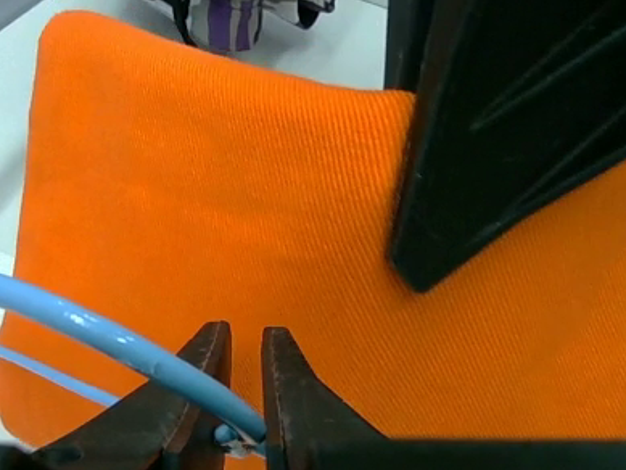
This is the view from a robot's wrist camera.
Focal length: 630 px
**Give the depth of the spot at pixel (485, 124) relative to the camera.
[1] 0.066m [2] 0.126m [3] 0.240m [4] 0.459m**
2

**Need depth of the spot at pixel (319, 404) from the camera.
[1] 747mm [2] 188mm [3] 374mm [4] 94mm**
4

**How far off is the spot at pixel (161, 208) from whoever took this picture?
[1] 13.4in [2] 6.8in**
2

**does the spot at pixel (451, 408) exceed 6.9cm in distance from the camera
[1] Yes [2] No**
1

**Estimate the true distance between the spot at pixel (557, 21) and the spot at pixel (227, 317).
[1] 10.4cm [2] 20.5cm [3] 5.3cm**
1

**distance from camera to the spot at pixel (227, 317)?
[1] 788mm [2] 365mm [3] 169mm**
3

